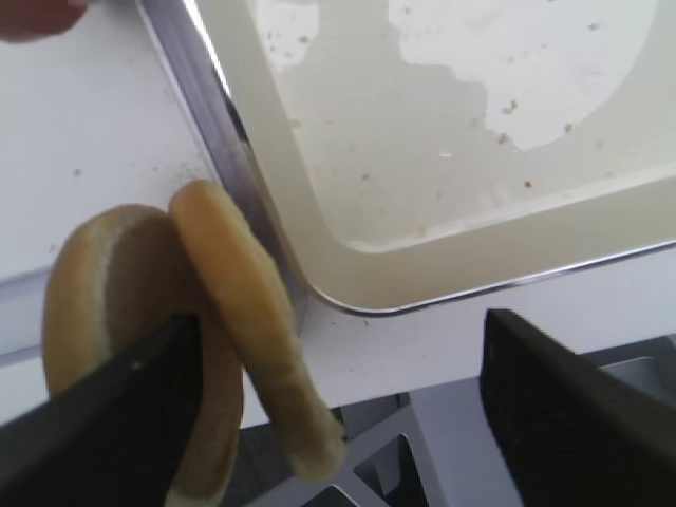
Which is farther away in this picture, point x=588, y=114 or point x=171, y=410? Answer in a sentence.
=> Between point x=171, y=410 and point x=588, y=114, the one that lies farther from the camera is point x=588, y=114.
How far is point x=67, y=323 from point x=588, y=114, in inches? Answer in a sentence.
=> The distance separating point x=67, y=323 and point x=588, y=114 is roughly 6.2 inches.
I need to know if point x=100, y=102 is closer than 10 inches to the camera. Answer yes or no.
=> Yes.
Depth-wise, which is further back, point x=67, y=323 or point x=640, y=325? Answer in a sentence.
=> When point x=67, y=323 and point x=640, y=325 are compared by camera distance, the farther is point x=640, y=325.
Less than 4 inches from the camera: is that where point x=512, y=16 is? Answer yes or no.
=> No.
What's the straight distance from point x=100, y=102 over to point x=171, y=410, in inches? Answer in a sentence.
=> Between point x=100, y=102 and point x=171, y=410, the distance is 4.3 inches.
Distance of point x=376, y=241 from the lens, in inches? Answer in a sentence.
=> From the viewpoint of this photo, point x=376, y=241 is 7.3 inches away.
